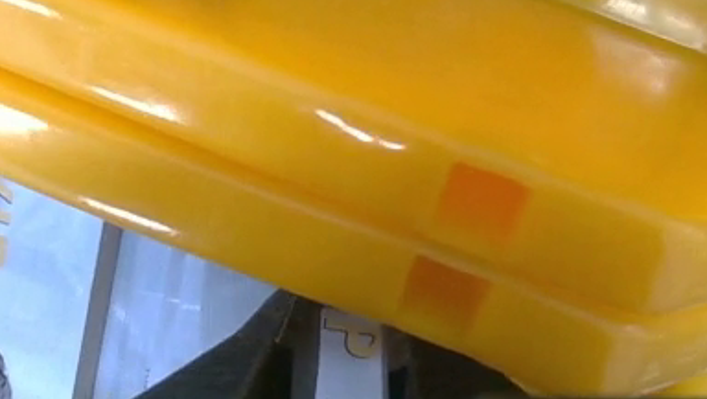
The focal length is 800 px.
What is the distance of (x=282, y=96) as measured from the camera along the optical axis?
0.226 feet

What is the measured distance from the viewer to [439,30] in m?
0.093

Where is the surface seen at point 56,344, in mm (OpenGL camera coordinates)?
(-58, -28, -159)

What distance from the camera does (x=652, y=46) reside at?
0.123m

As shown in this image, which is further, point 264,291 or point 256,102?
point 264,291

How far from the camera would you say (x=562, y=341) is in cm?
7.1

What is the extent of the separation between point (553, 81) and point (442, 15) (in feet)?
0.062

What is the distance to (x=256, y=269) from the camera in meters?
0.076

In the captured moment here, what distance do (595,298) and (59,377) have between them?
124 millimetres

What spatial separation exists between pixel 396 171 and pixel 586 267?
0.061 feet

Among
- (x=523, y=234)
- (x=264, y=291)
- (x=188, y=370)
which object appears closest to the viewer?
(x=523, y=234)

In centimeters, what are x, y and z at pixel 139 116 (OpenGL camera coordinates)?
(-1.9, 0.8, -7.3)

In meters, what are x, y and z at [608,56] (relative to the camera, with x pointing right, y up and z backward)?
(0.035, 0.019, -0.107)

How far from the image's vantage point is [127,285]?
0.158 metres

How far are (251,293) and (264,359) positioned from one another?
2.25 inches

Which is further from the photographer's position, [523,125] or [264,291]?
[264,291]

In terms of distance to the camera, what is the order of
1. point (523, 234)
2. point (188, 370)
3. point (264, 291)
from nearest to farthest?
1. point (523, 234)
2. point (188, 370)
3. point (264, 291)

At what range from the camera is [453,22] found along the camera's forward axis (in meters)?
0.098

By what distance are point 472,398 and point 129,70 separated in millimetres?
47

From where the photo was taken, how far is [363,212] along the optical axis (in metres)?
0.072

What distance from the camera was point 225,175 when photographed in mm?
73

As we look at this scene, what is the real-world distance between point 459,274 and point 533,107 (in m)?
0.019
